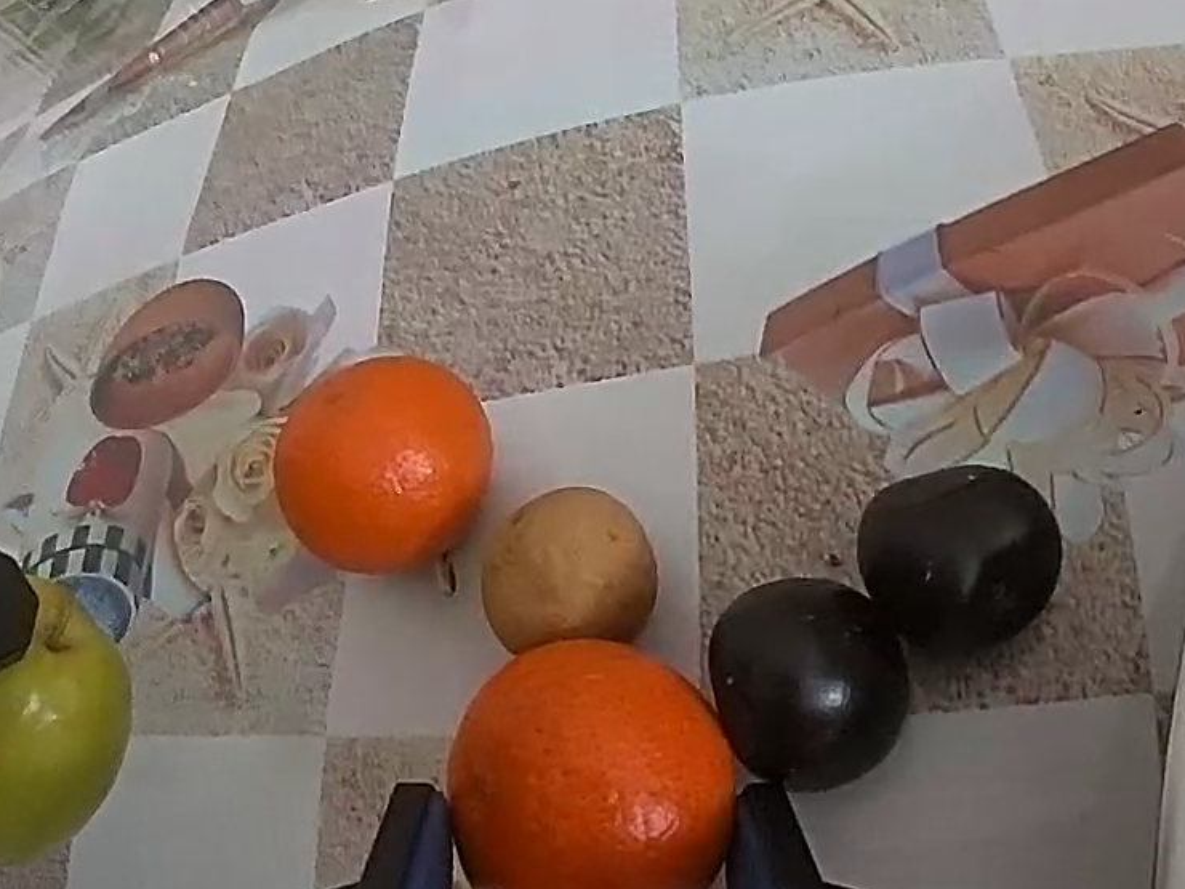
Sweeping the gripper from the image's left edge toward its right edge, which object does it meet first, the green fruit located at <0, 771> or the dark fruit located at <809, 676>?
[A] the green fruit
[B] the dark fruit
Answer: [A] the green fruit
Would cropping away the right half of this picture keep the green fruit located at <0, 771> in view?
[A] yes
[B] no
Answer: [A] yes
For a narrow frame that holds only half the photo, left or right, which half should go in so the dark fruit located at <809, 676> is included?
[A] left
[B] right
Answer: [B] right
